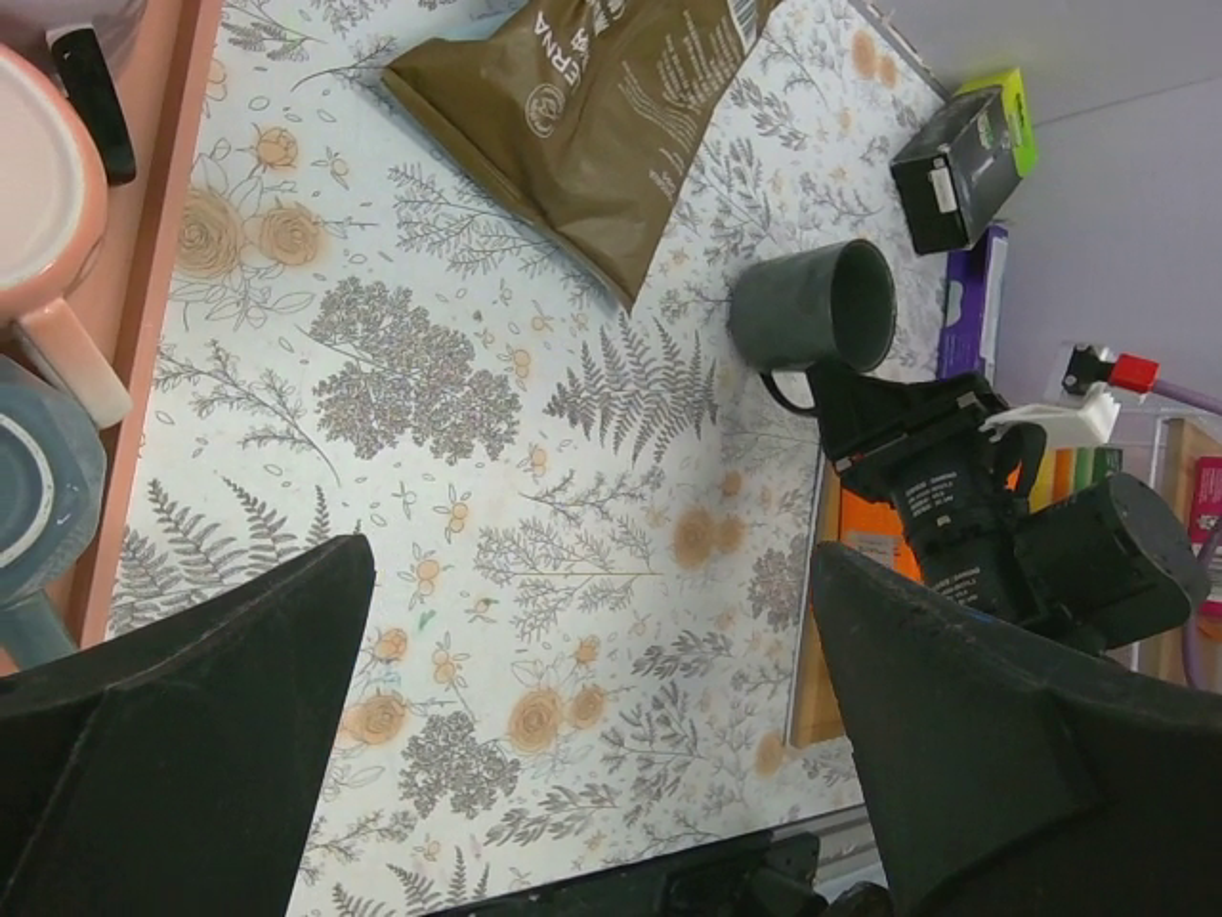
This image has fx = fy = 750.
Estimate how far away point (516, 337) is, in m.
0.436
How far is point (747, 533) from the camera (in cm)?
58.8
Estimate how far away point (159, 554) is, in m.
0.325
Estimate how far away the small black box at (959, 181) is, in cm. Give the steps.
Real size: about 13.0 cm
Endpoints: (941, 111), (975, 242)
Size in pixels = sqrt((975 - 941)^2 + (242 - 111)^2) = 135 px
Depth = focal length * real size / size in pixels = 750 * 13.0 / 135 = 72.2 cm
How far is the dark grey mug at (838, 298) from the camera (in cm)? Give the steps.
Real size: about 11.7 cm
Endpoints: (751, 365), (886, 262)
Size in pixels = sqrt((886 - 751)^2 + (365 - 262)^2) = 170 px
Depth = focal length * real size / size in pixels = 750 * 11.7 / 170 = 51.6 cm
